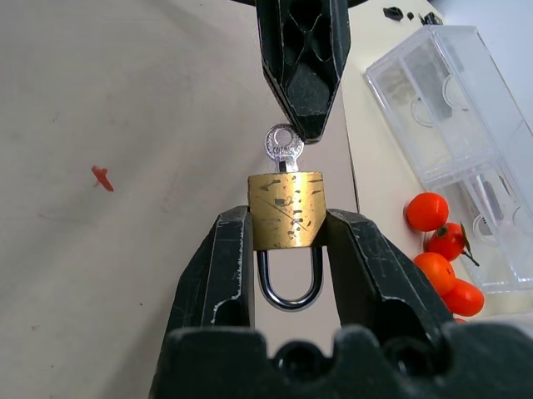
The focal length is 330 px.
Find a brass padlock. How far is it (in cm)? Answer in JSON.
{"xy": [286, 211], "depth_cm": 10.1}
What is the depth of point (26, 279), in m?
0.14
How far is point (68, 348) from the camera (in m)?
0.14
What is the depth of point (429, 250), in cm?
34.4
